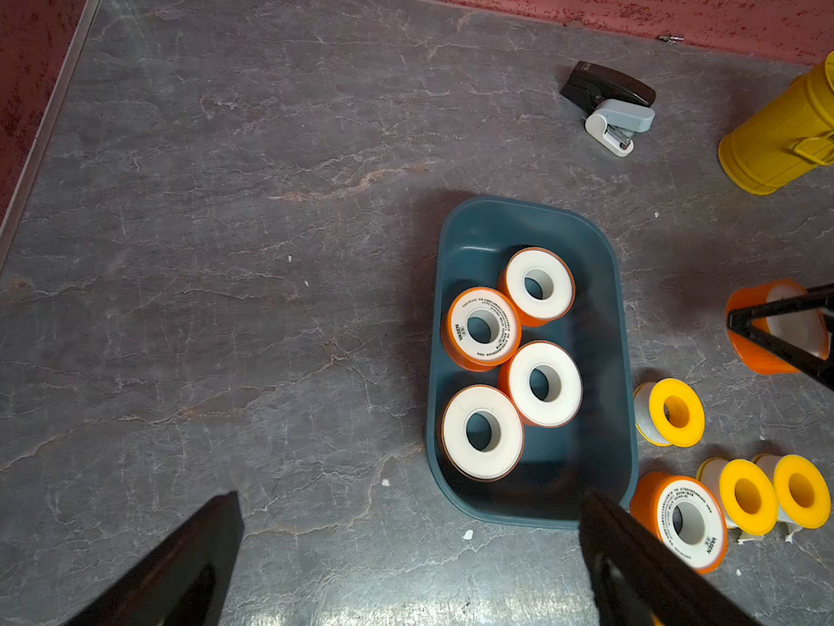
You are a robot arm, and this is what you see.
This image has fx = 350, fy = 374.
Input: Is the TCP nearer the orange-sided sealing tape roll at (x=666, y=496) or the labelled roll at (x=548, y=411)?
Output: The labelled roll is closer.
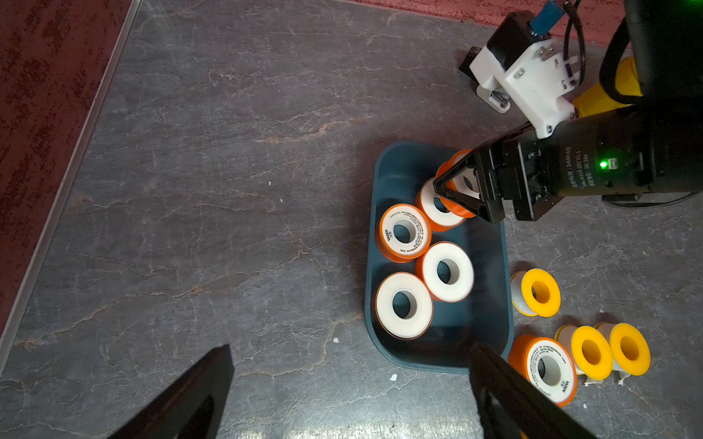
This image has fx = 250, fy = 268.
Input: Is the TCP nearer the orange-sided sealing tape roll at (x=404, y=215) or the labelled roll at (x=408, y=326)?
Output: The labelled roll is closer.
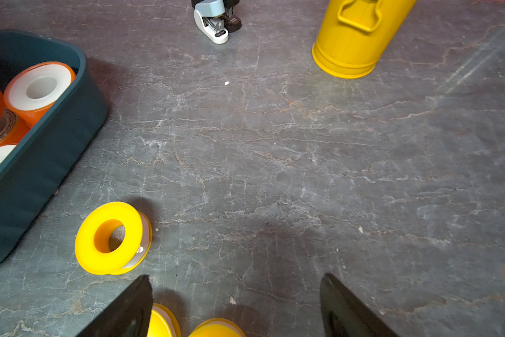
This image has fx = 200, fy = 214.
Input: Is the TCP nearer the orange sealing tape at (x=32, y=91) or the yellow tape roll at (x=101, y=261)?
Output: The yellow tape roll is closer.
